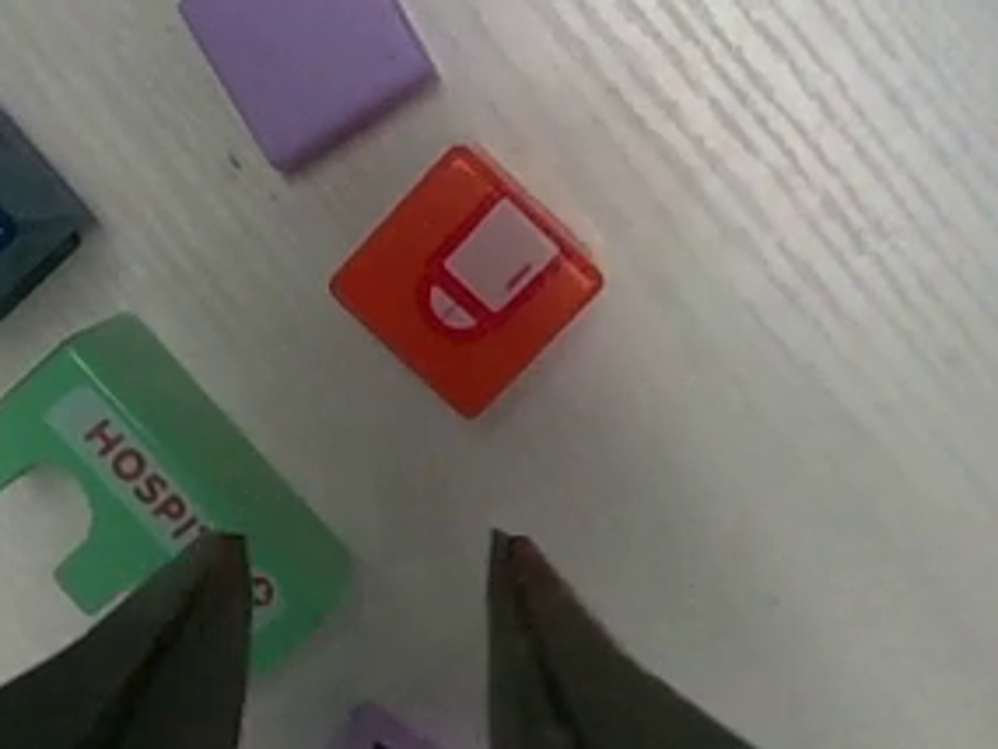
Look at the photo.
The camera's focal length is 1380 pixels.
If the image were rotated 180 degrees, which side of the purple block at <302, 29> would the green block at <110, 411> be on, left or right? Right
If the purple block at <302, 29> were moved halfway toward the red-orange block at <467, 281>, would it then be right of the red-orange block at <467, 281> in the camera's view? No
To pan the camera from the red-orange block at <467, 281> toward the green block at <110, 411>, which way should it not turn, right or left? Right
